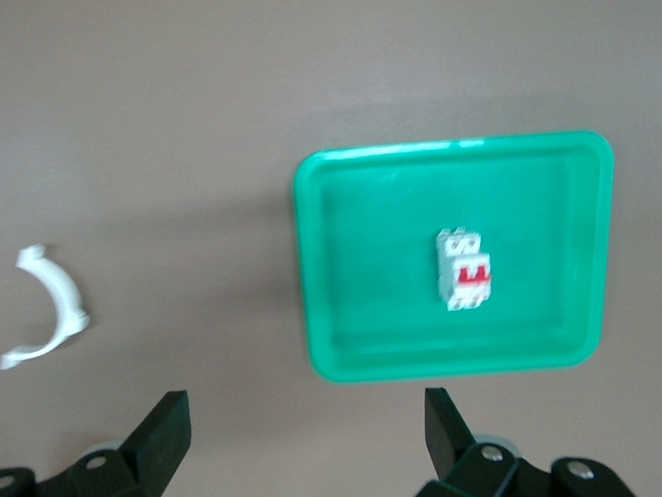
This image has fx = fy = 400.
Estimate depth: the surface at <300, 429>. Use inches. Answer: 20.1 in
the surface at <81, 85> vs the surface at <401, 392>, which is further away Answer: The surface at <401, 392>
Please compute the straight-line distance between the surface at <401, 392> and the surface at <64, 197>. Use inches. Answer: 17.9 in
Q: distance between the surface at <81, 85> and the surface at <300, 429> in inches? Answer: 18.4 in
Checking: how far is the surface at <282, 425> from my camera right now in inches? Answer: 20.0 in
